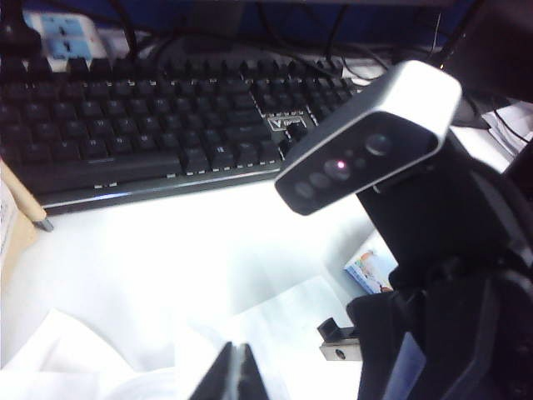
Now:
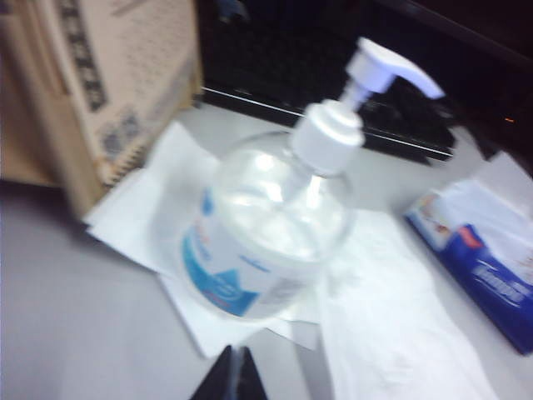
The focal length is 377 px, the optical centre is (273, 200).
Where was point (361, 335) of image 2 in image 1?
out of view
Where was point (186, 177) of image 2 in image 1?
out of view
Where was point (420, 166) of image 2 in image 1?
hidden
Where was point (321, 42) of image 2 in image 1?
[203, 39]
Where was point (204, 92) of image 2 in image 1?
[49, 209]
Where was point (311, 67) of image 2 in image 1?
[192, 101]
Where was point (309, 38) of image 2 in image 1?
[186, 37]
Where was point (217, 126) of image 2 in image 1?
[83, 248]
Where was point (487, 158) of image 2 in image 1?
hidden
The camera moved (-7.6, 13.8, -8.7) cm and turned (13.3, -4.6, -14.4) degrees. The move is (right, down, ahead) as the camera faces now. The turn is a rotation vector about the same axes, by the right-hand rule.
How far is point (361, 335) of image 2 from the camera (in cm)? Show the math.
Same point in image 1: out of view, so can't triangulate
Depth ≈ 26.6 cm
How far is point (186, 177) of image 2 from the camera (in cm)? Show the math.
Same point in image 1: out of view, so can't triangulate
Depth ≈ 25.5 cm
